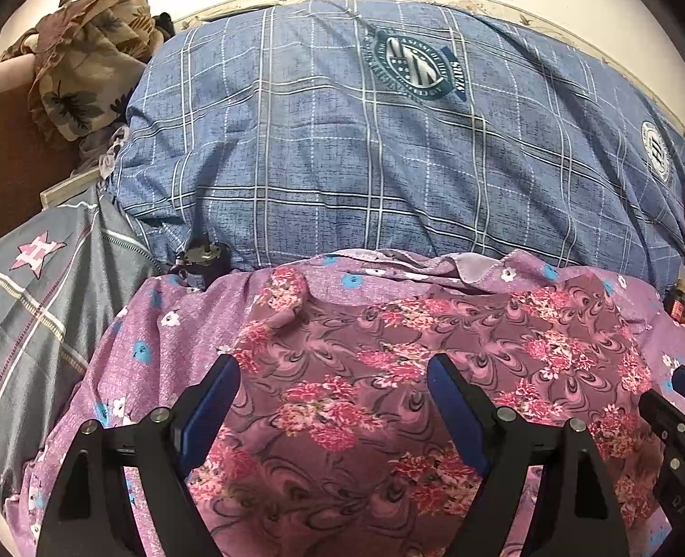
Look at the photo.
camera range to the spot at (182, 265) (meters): 0.340
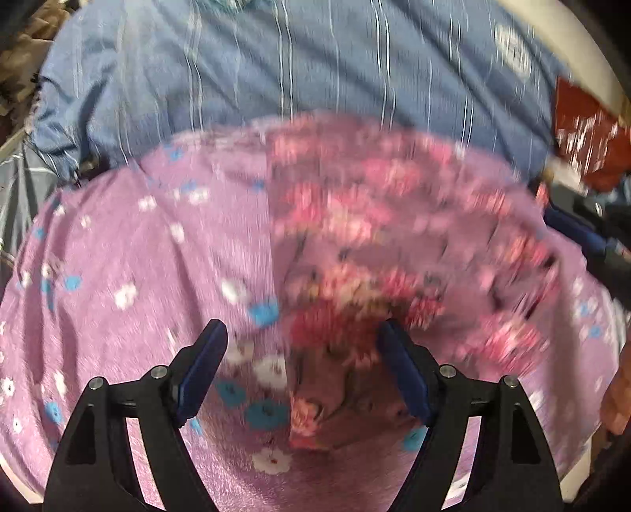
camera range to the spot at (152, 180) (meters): 0.257
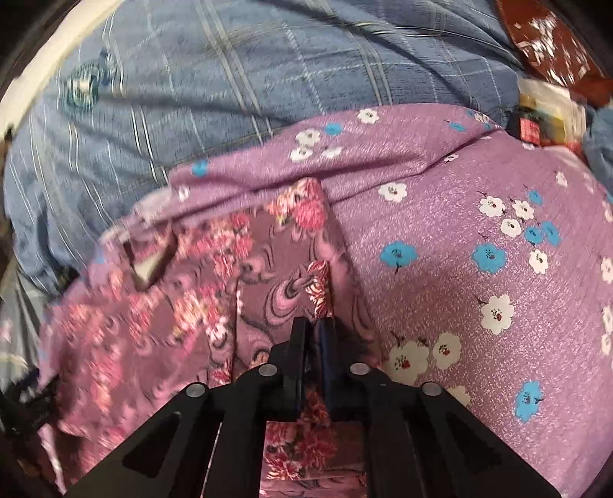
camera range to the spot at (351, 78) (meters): 0.206
